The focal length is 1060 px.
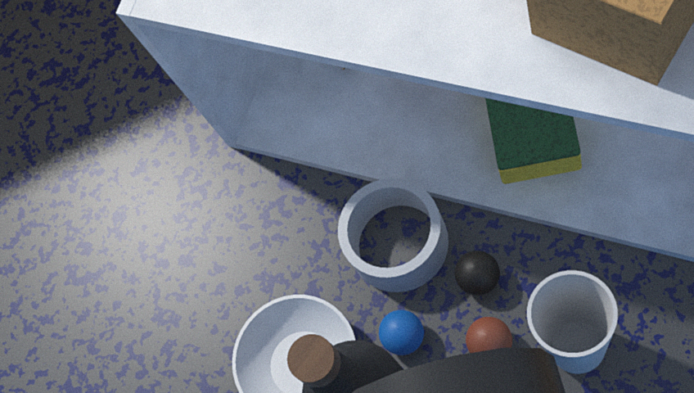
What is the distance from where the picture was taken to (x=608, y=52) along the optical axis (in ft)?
2.289

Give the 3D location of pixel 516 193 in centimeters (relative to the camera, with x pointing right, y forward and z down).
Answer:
(15.4, 96.5, -0.3)

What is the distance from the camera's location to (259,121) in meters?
1.055

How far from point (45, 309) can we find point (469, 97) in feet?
1.524

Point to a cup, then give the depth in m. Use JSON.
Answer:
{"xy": [573, 319], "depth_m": 0.915}

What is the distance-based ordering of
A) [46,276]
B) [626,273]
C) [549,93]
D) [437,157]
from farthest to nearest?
[46,276], [437,157], [626,273], [549,93]

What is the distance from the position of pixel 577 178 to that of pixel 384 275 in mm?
197

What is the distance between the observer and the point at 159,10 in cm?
82.0

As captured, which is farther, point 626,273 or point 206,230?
point 206,230

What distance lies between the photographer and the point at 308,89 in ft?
3.462

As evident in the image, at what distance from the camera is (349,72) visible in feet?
3.448

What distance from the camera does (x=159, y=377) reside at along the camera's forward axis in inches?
39.21

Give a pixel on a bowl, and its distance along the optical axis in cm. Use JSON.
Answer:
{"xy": [276, 338], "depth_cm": 97.5}

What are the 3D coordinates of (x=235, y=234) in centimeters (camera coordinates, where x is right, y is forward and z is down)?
(-10.8, 103.0, 3.7)

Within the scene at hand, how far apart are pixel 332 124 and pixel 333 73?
0.182 feet

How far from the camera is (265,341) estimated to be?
0.972 m

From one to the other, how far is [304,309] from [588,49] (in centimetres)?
38.2

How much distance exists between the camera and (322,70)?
1.059 meters
